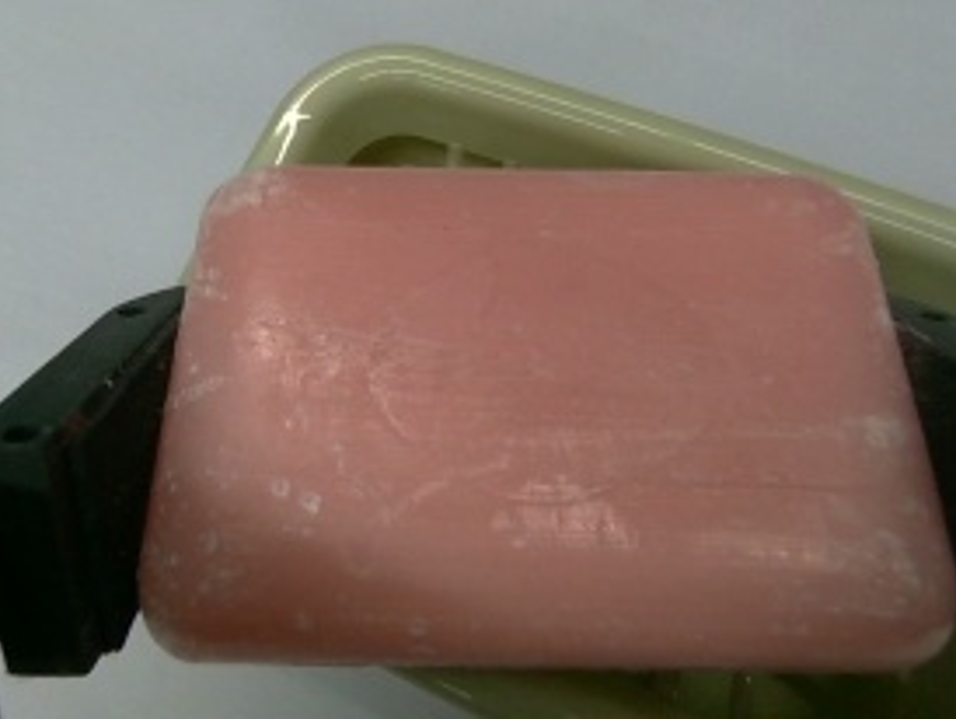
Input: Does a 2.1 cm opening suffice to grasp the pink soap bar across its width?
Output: No
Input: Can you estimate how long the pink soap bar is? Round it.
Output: Around 7 cm long.
